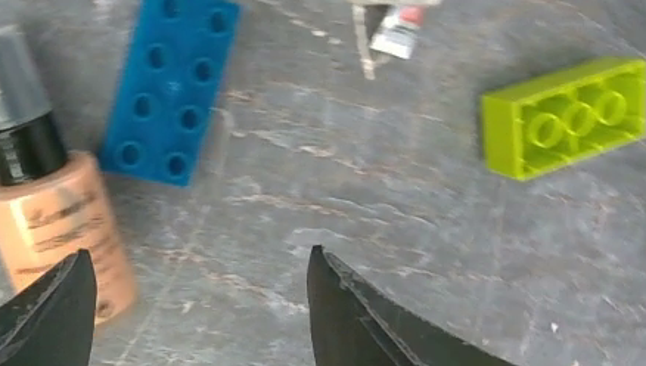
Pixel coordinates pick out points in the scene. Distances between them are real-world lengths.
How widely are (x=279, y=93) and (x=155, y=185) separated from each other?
5.5 centimetres

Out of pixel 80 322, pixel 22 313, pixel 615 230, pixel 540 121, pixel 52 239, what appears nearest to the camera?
pixel 22 313

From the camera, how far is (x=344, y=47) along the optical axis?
0.783 feet

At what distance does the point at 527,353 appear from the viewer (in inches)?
12.93

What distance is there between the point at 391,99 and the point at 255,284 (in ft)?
0.290

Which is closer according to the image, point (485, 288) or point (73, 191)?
point (73, 191)

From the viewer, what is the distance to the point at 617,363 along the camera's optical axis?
1.185 feet

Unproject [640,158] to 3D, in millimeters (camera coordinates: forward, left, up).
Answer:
(325, -144, 11)

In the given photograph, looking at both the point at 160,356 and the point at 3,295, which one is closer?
the point at 3,295

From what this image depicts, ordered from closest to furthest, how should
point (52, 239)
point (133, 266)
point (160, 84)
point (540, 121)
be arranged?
point (52, 239), point (160, 84), point (133, 266), point (540, 121)

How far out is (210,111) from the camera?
0.210 meters

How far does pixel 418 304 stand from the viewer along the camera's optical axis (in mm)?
289

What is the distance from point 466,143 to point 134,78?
143 mm

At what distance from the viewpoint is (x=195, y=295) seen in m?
0.237

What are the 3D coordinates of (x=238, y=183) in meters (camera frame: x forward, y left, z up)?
(0.233, 0.032, 0.000)

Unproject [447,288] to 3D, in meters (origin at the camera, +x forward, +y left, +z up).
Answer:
(0.293, -0.053, -0.046)

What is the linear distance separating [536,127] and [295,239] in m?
0.102

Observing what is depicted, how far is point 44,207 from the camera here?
169mm

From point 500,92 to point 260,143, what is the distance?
0.331ft

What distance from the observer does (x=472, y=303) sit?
30.3 centimetres

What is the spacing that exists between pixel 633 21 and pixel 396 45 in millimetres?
119

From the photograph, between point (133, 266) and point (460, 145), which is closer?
point (133, 266)

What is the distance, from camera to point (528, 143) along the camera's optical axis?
26.9 centimetres
